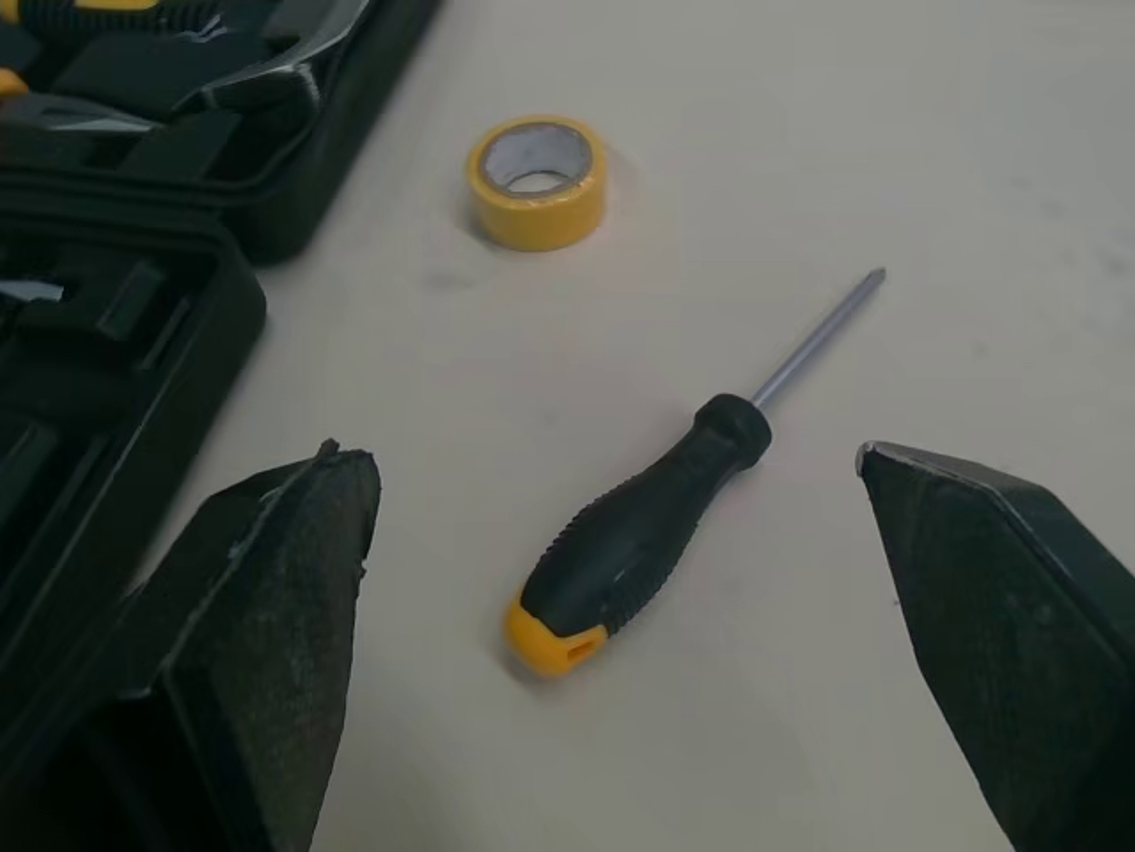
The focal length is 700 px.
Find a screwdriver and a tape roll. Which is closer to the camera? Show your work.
Screwdriver: at (609, 563), depth ≈ 16.2 cm
Tape roll: at (525, 220), depth ≈ 23.1 cm
Comparison: 16.2 < 23.1
Closer: screwdriver
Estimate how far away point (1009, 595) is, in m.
0.067
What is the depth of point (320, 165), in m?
0.238
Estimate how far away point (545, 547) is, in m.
0.183
